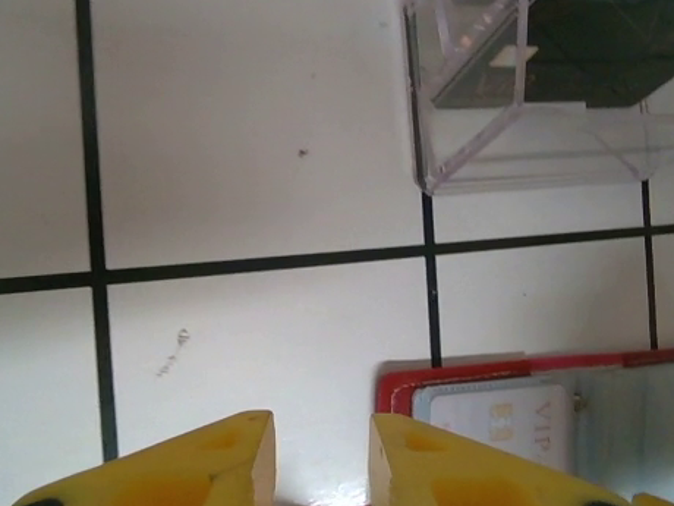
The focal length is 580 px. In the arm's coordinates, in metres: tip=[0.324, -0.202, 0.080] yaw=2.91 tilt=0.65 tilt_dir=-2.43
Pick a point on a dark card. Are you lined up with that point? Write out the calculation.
Dark card: pixel (624, 28)
Going straight down, the gripper lands at: (215, 366)
Error right in the picture ≈ 0.103 m
Error up in the picture ≈ 0.093 m
Picture right, in the arm's axes = (cos(yaw), sin(yaw)) = (cos(2.91), sin(2.91)) = (-0.973, 0.230)
Picture up, in the arm's axes = (-sin(yaw), cos(yaw)) = (-0.230, -0.973)
Move = error right × picture right + error up × picture up = 0.103 × (-0.973, 0.230) + 0.093 × (-0.230, -0.973) = (-0.122, -0.067) m
Target = tip + move = (0.324, -0.202) + (-0.122, -0.067) = (0.202, -0.269) m
Distance to move = √((-0.122)² + (-0.067)²) = 0.139 m
Lined up (within 0.02 m)? 0.139 ≥ 0.02, so no
